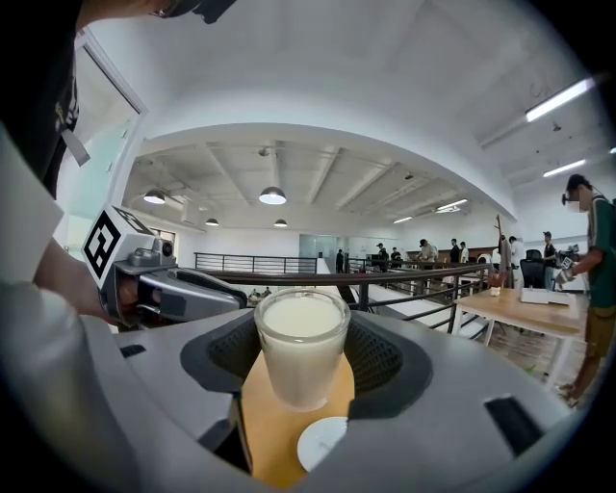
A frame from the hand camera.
### i need the depth for point (234, 159)
Roughly 11.0 ft from the viewpoint.

### i need the depth for point (259, 223)
Roughly 21.3 ft from the viewpoint.

### i need the depth for point (385, 187)
Roughly 14.7 ft from the viewpoint.

### i need the depth for point (190, 149)
Roughly 7.4 ft from the viewpoint.

### i need the depth for point (288, 265)
Roughly 22.2 ft from the viewpoint.

### i need the depth for point (270, 135)
Roughly 3.6 ft from the viewpoint.

### distance point (234, 159) and point (259, 223)
Somewhere around 11.2 ft.

### How far does point (346, 168) lie from the point of view of this shot?
It's roughly 12.8 ft from the lens.

